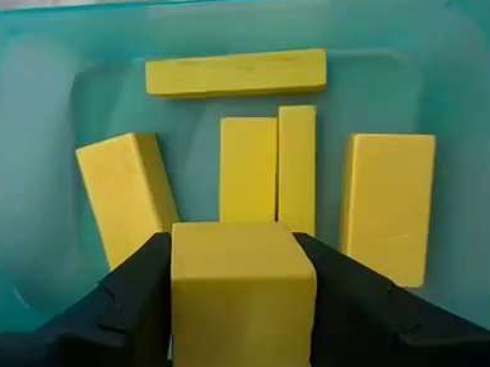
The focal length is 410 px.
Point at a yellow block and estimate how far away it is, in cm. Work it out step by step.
Position in the image: (243, 271)
Edges: (172, 307), (313, 307)
Apparent size = 313 - 172 = 141 px
True size ≈ 2.8 cm
Depth = focal length · true size / apparent size = 410 · 2.8 / 141 = 8.1 cm
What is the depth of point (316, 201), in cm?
18.7
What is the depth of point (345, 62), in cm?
18.2
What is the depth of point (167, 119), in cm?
19.9
